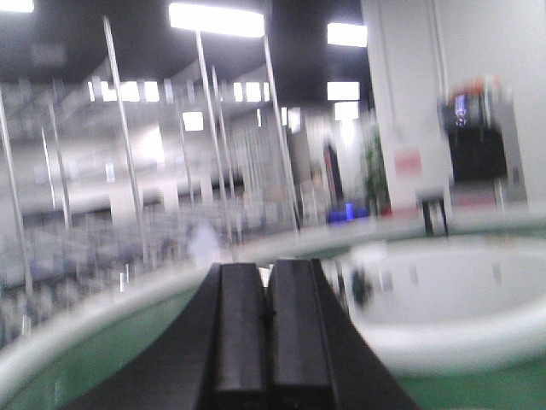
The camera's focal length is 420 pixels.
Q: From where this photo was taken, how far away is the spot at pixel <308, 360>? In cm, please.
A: Roughly 8.0 centimeters.
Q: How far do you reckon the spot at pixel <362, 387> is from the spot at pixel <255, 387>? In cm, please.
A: I'd say 1.9 centimeters.
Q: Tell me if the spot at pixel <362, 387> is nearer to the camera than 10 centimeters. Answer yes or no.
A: yes
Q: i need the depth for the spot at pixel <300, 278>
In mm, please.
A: The depth is 103 millimeters.
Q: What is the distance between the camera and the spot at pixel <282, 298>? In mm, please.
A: The depth is 97 millimeters.
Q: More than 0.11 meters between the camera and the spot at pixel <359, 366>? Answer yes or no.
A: no
